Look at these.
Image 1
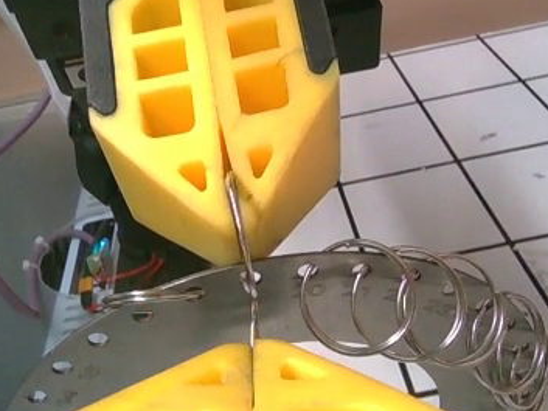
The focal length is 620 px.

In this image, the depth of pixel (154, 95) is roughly 11.9 centimeters.
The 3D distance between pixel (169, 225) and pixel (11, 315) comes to 38.7 centimeters.
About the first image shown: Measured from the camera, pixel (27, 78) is 72.4 centimeters away.
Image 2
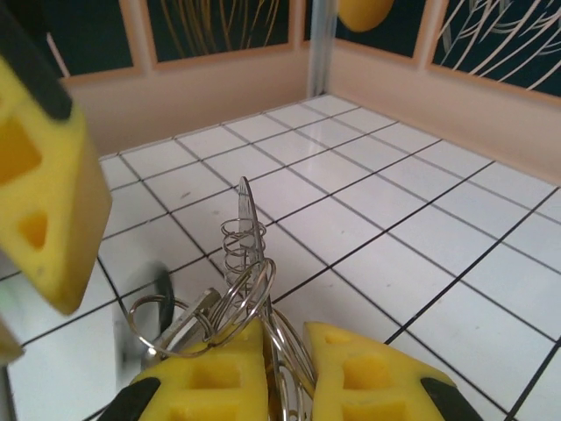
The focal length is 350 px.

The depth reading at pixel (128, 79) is 60.7 centimeters.
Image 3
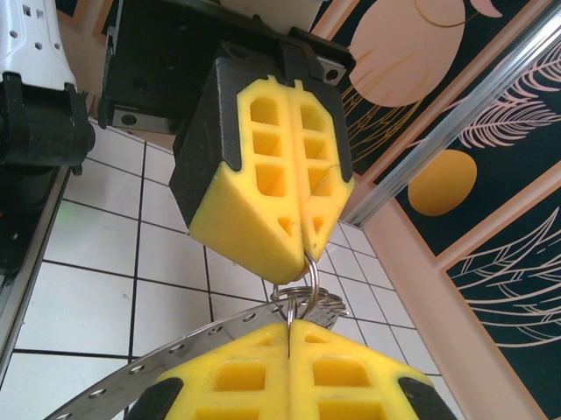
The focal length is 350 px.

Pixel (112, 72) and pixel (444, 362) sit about 79.0 centimeters from each other.
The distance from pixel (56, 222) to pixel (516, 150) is 84.6 centimeters.
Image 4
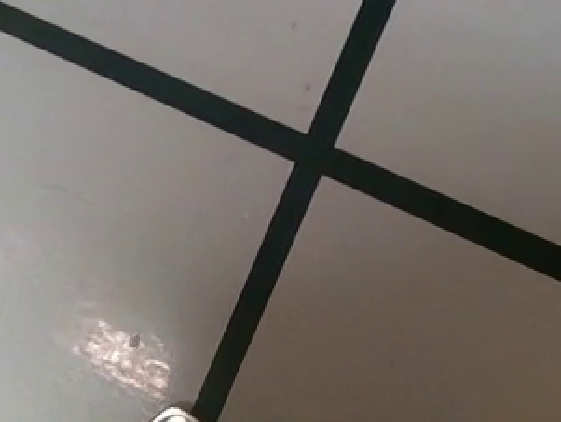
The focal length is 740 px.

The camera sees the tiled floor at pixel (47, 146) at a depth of 10.7 centimeters.
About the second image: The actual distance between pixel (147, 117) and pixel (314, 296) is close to 49.3 centimeters.
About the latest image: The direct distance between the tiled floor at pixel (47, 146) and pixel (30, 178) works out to 0.6 centimeters.
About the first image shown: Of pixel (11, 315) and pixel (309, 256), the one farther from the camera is pixel (11, 315).
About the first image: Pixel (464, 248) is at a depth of 44.2 centimeters.
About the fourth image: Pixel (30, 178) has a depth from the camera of 10.8 centimeters.
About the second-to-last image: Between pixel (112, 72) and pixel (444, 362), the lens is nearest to pixel (112, 72).
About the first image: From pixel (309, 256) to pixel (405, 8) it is 66.3 centimeters.
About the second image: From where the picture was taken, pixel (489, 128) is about 61.1 centimeters away.
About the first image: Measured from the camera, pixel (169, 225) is 12.4 centimeters away.
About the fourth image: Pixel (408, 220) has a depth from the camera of 9.4 centimeters.
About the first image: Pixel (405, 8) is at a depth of 71.3 centimeters.
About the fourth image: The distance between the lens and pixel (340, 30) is 9.5 centimeters.
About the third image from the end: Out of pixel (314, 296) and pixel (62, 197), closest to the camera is pixel (62, 197).
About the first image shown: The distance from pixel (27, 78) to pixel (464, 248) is 55.1 centimeters.
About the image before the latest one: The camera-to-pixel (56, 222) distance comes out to 40.3 centimeters.
